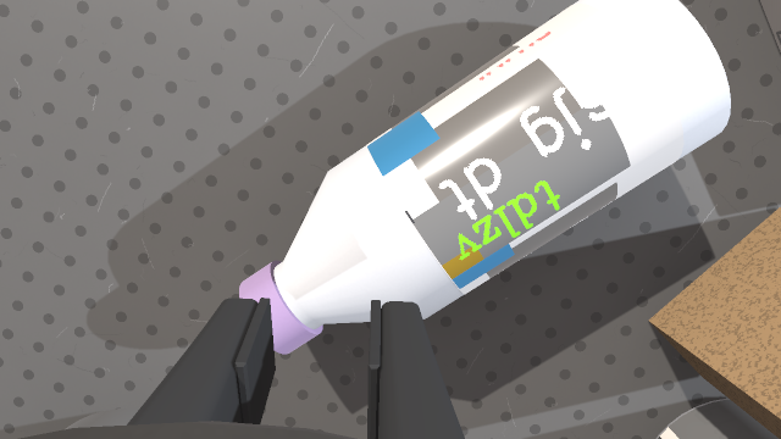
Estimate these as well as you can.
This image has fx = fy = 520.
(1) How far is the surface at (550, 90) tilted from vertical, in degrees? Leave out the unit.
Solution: 63
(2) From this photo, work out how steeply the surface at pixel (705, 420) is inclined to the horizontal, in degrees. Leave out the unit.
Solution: 90
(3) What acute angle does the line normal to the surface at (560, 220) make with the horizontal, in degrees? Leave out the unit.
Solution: 44
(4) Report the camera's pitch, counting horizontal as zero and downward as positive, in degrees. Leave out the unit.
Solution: 81
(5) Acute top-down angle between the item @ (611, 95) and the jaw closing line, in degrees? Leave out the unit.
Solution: 35
